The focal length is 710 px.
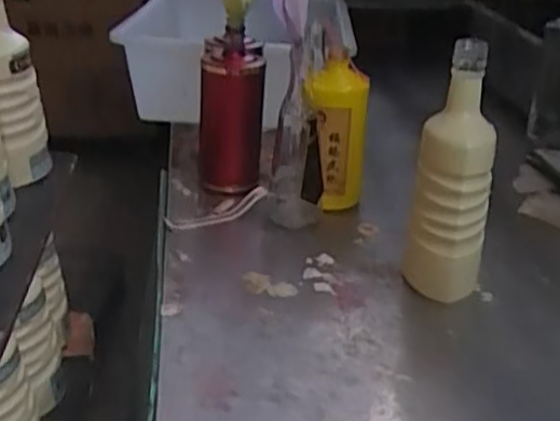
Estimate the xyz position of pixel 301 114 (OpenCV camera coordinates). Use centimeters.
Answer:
(2.2, -9.9, 73.3)

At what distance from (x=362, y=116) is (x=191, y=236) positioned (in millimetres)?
230

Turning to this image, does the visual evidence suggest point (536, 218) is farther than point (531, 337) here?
Yes

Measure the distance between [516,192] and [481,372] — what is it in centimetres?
37.0

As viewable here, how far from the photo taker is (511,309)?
0.703 meters

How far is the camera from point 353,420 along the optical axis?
1.842 feet

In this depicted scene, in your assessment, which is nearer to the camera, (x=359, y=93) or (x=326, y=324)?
(x=326, y=324)

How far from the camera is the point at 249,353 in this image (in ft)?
2.019

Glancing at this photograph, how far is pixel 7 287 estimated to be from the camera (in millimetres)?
654

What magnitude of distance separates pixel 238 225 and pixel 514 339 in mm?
324

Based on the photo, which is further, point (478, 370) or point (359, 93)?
point (359, 93)

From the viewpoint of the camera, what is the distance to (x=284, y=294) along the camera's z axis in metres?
0.701

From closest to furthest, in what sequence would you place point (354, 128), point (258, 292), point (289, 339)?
point (289, 339) < point (258, 292) < point (354, 128)

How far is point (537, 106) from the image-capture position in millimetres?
1070

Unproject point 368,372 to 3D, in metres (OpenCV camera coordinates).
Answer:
(0.076, 0.140, 0.611)

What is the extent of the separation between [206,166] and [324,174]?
0.157 metres

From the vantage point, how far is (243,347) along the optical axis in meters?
0.624

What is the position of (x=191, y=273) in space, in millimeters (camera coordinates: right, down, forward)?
(-90, 64, 726)

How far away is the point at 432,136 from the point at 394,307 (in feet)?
0.574

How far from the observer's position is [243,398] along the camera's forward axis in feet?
1.884

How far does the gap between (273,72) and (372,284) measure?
0.345 meters

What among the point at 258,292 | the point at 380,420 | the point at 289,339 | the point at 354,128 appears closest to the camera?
the point at 380,420

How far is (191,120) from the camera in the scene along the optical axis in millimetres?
929
